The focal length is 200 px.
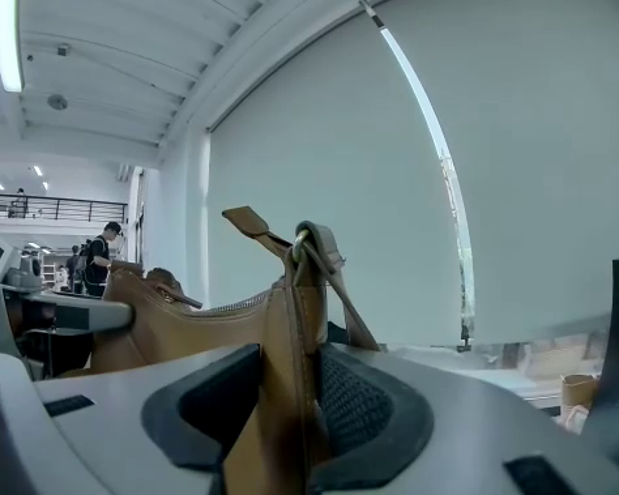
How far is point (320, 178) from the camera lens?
3.113ft

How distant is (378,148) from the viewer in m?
0.779

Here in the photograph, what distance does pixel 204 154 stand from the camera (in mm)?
1644

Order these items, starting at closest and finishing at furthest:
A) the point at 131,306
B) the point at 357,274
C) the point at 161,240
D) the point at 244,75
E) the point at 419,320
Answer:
the point at 131,306 → the point at 419,320 → the point at 357,274 → the point at 244,75 → the point at 161,240

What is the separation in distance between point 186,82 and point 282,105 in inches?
46.85

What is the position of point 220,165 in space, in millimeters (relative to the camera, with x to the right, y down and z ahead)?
(-759, -708, 1510)

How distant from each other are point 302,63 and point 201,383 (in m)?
1.567

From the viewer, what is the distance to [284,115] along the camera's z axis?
1.093 metres

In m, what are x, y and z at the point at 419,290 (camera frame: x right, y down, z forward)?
(0.424, 0.165, 0.704)

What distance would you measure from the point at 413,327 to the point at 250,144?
4.801 ft

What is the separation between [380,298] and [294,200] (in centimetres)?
64.9

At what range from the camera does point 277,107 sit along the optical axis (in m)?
1.127

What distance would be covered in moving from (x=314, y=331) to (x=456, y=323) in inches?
31.37

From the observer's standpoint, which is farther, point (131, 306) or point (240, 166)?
point (240, 166)

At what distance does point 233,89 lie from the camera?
1291 millimetres

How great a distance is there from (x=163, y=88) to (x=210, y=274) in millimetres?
1871

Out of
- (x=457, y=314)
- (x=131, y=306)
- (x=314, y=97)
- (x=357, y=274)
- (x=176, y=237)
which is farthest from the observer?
(x=176, y=237)

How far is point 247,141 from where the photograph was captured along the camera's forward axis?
1296 mm

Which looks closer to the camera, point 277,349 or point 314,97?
point 277,349

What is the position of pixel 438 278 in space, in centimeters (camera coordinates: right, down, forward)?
(47.8, 11.7, 66.7)

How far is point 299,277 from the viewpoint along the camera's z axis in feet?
0.316

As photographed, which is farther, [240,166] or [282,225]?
[240,166]

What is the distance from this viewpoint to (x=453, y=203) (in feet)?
2.028
